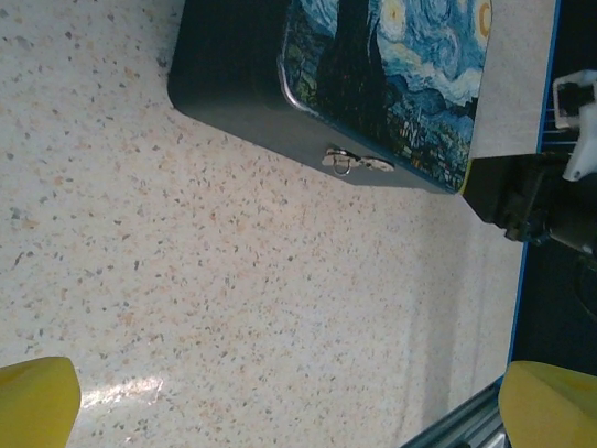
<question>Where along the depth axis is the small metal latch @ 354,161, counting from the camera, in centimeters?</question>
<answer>21.8 centimeters</answer>
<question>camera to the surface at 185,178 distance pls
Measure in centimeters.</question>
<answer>20.6 centimeters</answer>
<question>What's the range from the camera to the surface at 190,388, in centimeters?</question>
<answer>22.1 centimeters</answer>
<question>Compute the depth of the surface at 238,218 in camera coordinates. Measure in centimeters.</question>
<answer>23.4 centimeters</answer>
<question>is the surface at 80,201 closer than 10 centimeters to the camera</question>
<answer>no</answer>
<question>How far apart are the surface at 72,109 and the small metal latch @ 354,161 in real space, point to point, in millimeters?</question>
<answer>130 millimeters</answer>
